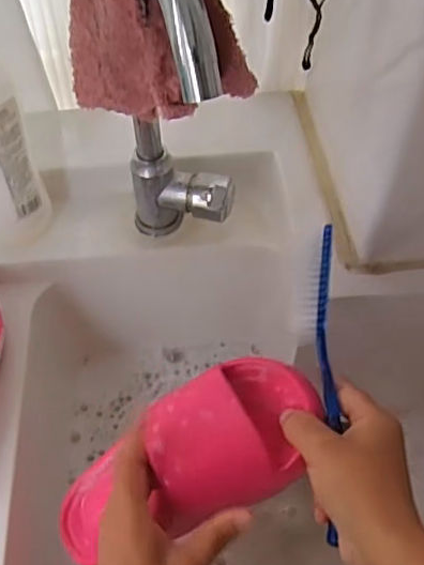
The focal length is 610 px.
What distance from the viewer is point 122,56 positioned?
0.40m

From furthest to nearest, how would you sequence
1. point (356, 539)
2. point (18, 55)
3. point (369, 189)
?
point (18, 55)
point (369, 189)
point (356, 539)

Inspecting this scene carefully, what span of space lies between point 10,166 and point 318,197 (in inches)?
11.35

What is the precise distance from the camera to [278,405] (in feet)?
1.41

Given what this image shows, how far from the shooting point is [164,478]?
0.40 meters

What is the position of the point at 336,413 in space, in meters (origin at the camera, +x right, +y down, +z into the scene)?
(0.085, 0.091, 0.417)

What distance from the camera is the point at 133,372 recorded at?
0.69m

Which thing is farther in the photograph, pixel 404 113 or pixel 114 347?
pixel 114 347

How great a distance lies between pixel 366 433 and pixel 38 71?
496mm

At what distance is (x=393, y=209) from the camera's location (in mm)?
489

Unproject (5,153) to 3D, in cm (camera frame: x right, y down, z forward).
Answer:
(-18.2, -11.3, 53.4)

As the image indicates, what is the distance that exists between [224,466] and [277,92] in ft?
1.51

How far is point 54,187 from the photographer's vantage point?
25.12 inches

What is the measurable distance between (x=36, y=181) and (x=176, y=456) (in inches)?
12.67

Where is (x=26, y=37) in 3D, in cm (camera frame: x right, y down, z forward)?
(-18.6, -24.2, 61.1)

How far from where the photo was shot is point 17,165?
1.796 ft

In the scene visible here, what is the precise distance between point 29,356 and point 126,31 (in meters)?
0.31

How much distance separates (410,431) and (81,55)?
1.576ft

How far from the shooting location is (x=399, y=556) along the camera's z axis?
327mm

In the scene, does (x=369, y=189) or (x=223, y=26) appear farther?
(x=369, y=189)

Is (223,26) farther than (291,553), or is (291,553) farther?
(291,553)

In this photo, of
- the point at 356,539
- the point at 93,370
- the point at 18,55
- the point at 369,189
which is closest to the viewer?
the point at 356,539

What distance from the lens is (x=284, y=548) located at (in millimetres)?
564
